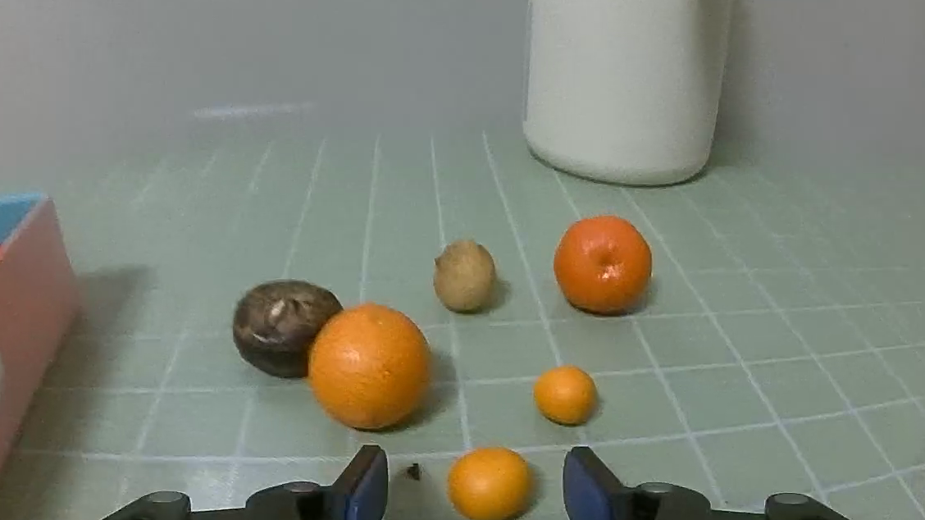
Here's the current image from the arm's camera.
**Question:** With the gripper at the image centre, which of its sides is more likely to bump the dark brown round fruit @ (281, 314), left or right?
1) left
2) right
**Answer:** 1

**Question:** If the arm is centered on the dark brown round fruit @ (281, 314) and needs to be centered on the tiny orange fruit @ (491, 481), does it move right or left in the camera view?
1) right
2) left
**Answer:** 1

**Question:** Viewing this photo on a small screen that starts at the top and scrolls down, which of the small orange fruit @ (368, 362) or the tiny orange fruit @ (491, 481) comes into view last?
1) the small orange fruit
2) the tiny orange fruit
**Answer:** 2

